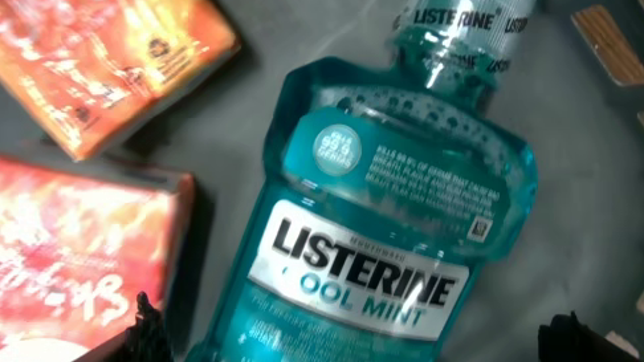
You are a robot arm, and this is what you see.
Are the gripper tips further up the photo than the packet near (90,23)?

Nope.

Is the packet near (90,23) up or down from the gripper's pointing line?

Up.

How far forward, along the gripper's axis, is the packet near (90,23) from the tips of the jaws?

3.7 cm.

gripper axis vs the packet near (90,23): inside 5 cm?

nope

